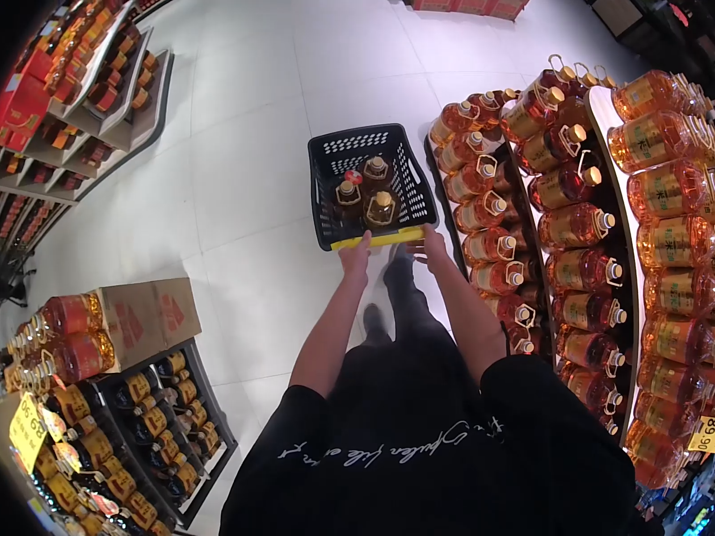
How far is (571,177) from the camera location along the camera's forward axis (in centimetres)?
71.4

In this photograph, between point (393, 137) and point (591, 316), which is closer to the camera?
point (591, 316)

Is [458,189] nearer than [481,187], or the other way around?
[481,187]

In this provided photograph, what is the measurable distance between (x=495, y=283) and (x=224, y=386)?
163.0cm

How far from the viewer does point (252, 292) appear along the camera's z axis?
1507mm

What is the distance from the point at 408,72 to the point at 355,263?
1716 millimetres

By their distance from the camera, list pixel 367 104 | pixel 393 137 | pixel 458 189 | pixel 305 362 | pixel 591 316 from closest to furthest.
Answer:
pixel 305 362
pixel 591 316
pixel 393 137
pixel 458 189
pixel 367 104

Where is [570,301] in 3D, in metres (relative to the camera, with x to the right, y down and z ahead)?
(0.807, 0.125, 0.823)

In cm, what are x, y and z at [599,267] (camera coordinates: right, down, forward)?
(85.1, -0.5, 70.4)

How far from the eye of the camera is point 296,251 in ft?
4.836

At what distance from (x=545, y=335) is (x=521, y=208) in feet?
2.205

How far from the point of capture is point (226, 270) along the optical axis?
4.931 ft

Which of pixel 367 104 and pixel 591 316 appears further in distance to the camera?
pixel 367 104

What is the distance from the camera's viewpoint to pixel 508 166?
1.093 m

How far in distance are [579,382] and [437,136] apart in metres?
1.391

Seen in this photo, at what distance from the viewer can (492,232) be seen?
3.722 ft

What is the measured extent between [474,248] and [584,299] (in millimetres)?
585

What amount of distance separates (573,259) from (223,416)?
2049mm

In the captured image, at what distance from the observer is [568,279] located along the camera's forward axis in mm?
784

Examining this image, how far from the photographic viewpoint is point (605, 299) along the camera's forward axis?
698 millimetres

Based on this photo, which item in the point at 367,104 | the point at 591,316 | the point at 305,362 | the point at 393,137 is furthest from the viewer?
the point at 367,104

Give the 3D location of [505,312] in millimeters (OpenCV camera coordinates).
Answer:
(672, 202, 1122)

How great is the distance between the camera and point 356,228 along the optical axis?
1.434 meters
